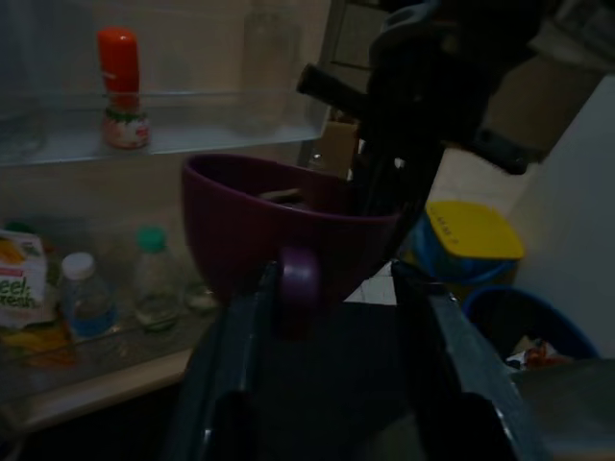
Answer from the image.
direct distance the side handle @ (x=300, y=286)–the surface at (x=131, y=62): 10 inches
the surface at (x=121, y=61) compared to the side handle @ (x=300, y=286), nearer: The side handle @ (x=300, y=286)
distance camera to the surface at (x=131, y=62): 11 inches
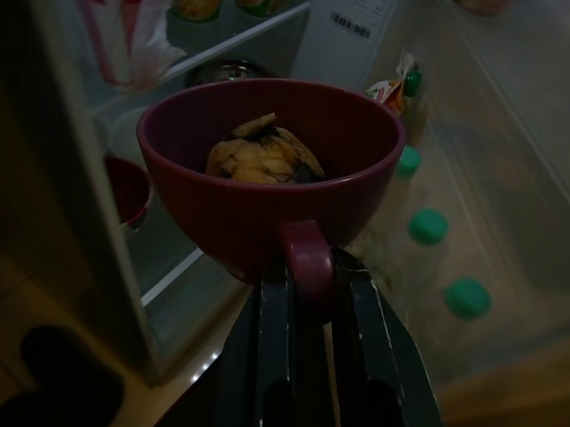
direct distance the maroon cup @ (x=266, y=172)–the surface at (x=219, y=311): 27 inches
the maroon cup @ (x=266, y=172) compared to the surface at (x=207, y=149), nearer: The maroon cup @ (x=266, y=172)
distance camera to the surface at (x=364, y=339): 3 inches
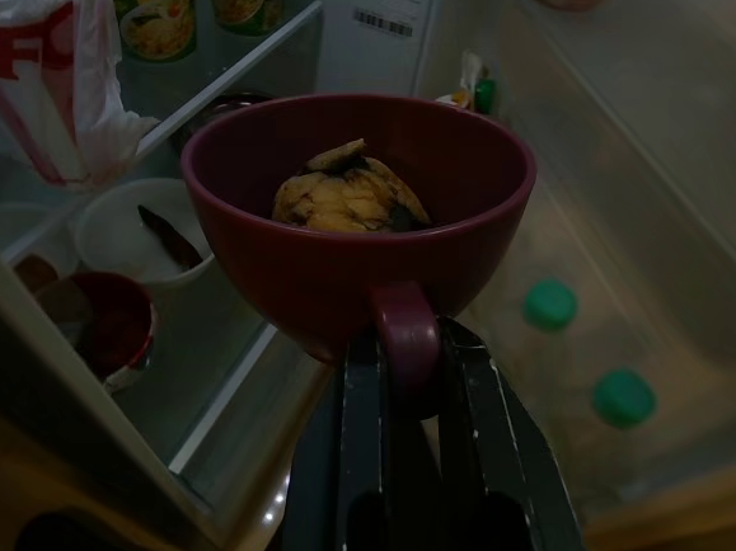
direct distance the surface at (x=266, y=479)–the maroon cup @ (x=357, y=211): 28 inches
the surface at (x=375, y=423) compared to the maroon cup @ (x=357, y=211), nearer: The surface at (x=375, y=423)
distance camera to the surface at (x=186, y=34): 17 inches
